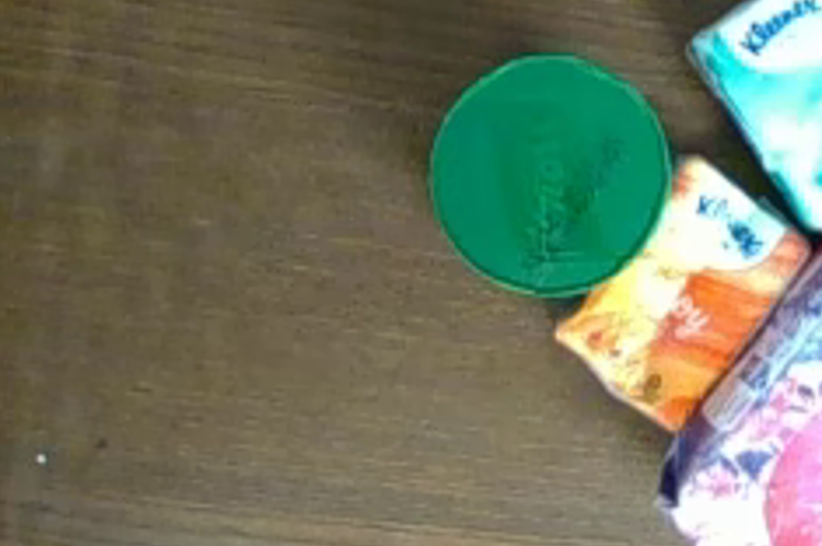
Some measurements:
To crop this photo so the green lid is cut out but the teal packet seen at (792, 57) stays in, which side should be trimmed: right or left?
left
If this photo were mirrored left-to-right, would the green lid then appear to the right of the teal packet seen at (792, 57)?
yes
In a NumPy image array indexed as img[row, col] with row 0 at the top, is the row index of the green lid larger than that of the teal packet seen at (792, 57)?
yes
